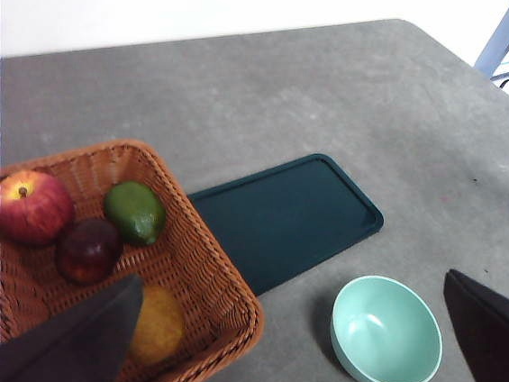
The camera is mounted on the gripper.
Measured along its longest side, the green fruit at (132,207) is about 74 mm.
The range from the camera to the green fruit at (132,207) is 435 mm.
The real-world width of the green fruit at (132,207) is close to 50 mm.
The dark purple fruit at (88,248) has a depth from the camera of 388 mm.
